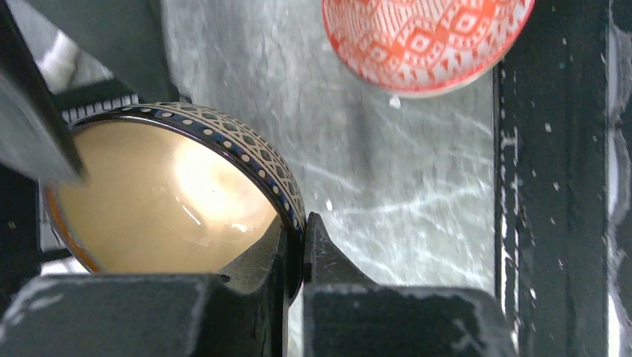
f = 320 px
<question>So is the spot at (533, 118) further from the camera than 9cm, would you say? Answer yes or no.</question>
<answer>yes</answer>
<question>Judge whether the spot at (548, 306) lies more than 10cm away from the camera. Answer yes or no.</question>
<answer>yes</answer>
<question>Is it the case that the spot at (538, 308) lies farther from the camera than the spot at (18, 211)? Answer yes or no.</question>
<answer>no</answer>
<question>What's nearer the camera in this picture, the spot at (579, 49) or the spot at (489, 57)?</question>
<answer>the spot at (489, 57)</answer>
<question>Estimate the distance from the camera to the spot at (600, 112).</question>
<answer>21.0cm</answer>
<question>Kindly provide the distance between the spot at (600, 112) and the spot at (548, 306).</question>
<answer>13.6cm</answer>
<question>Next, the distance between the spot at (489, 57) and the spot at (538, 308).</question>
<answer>17.9cm</answer>
